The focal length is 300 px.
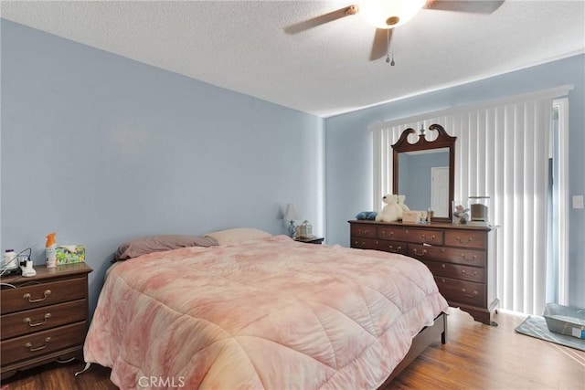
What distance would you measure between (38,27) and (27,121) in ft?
2.47

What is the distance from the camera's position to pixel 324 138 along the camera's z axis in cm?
490

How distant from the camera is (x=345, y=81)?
11.0 ft

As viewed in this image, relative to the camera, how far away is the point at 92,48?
8.50ft

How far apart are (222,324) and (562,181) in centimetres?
338

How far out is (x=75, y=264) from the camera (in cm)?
232

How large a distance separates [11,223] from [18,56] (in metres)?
1.27

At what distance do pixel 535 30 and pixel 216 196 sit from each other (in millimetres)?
3267

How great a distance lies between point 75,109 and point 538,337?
4306mm

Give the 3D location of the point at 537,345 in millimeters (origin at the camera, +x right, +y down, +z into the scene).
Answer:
(1925, 1188, 2326)

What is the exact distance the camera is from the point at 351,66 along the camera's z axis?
2.93 m

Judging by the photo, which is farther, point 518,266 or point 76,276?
point 518,266

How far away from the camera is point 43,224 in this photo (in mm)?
2330

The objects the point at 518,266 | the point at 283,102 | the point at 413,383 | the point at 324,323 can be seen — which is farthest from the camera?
the point at 283,102

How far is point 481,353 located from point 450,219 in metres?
1.51

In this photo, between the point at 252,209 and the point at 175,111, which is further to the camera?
the point at 252,209

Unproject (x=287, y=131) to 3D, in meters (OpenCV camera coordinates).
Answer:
(-0.07, -0.91, 4.27)

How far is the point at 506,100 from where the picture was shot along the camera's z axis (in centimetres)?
305

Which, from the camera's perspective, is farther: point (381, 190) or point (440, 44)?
point (381, 190)

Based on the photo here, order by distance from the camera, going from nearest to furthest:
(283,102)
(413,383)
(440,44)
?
1. (413,383)
2. (440,44)
3. (283,102)

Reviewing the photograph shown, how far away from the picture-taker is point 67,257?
2328mm

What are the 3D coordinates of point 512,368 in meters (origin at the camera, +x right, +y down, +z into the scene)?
(1.50, 1.19, 2.02)

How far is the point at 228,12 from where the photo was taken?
6.81ft
